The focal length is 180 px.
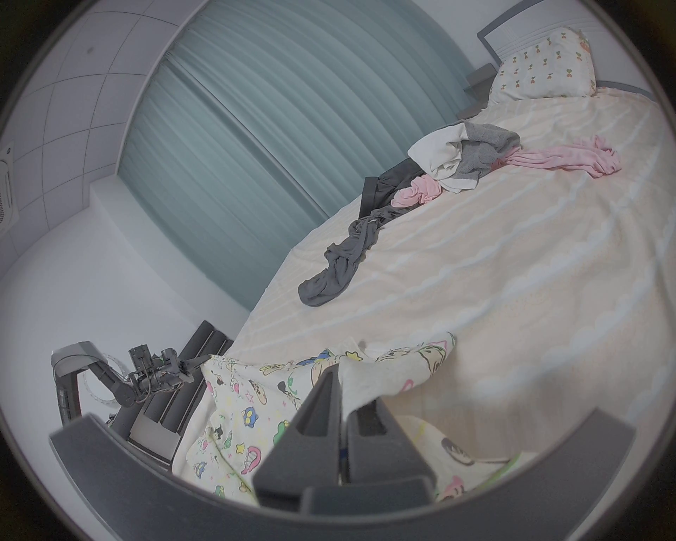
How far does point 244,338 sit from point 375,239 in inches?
23.43

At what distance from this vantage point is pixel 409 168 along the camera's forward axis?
1.415 ft

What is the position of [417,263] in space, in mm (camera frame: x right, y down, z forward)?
(127, -12, 274)

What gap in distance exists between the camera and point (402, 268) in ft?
0.966

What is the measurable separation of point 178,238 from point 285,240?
1388 mm

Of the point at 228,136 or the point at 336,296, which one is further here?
the point at 228,136

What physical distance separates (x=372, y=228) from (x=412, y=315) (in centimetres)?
28.4

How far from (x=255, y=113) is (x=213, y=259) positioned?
5.102 ft

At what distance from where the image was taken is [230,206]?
59.16 inches

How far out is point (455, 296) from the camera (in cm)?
18.4

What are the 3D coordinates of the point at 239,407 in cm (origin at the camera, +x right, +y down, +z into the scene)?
(-18.4, 25.7, 26.9)

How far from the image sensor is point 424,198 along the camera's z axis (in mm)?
393

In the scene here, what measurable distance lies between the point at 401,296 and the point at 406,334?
63mm

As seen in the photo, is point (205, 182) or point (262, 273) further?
point (262, 273)

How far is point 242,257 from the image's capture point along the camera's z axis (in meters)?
1.810

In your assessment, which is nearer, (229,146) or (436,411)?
(436,411)

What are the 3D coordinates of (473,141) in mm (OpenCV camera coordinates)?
(292, -279, 281)

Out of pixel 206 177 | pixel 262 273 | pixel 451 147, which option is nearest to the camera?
pixel 451 147

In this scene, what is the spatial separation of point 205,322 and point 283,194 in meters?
1.636

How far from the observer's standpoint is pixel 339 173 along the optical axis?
1.278 m

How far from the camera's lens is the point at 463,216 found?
26.6 centimetres

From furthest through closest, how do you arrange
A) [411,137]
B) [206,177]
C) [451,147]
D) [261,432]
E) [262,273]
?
[262,273] > [206,177] > [411,137] > [451,147] > [261,432]

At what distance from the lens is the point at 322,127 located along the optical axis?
1.103 metres
